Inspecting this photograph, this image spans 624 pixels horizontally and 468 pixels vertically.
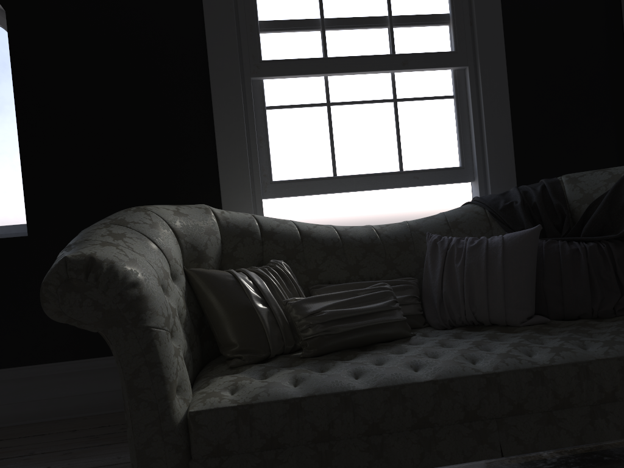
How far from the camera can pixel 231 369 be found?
2.07 m

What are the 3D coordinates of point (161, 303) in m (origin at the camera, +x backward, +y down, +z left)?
(-1.74, 0.19, 0.49)

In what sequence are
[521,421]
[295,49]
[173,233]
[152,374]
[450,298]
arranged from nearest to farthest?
[152,374]
[521,421]
[173,233]
[450,298]
[295,49]

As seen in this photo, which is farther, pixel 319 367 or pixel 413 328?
pixel 413 328

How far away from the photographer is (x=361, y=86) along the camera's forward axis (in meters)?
3.38

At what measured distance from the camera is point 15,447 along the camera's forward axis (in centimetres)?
273

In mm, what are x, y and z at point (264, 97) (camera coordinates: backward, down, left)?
(-3279, -896, 290)

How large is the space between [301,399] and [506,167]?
2308 mm

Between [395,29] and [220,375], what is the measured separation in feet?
7.93

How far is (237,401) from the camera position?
172 centimetres

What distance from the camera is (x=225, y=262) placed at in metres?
2.54

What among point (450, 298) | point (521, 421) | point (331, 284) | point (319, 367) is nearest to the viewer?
point (521, 421)

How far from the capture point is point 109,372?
319 centimetres

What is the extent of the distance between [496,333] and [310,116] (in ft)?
5.84

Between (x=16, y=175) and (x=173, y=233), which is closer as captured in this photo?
(x=173, y=233)

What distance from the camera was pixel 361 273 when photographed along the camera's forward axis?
2.68 meters

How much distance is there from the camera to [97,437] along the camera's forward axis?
2764 mm

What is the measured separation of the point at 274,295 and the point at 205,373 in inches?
17.3

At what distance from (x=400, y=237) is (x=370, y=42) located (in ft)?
4.35

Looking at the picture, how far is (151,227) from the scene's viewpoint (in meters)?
2.14

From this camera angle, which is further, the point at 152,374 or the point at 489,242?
the point at 489,242

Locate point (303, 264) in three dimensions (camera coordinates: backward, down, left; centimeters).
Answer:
(-265, 10, 4)

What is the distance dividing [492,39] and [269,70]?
1.41m
